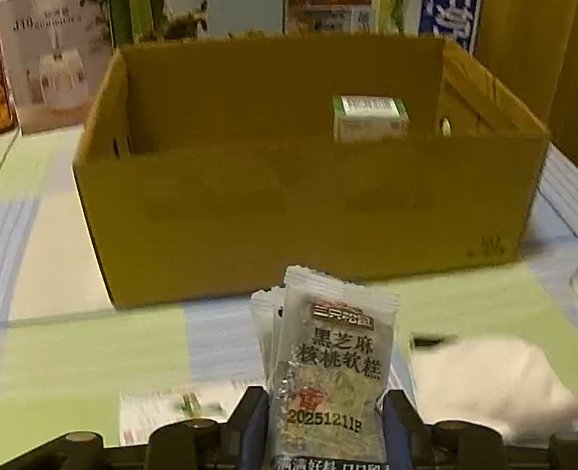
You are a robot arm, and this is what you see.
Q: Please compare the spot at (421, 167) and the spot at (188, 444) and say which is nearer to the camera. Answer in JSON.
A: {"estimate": "spot at (188, 444)"}
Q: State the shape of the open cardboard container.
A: It is a rectangular box.
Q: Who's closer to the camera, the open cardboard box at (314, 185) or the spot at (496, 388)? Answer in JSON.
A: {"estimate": "spot at (496, 388)"}
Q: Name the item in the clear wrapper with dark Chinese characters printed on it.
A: A packaged snack
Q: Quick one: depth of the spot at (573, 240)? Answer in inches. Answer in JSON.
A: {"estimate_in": 18.3}
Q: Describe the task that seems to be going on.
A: A gripper is handling a wrapped snack in front of an open box, perhaps to put it inside.
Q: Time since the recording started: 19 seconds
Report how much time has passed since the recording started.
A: 19 seconds
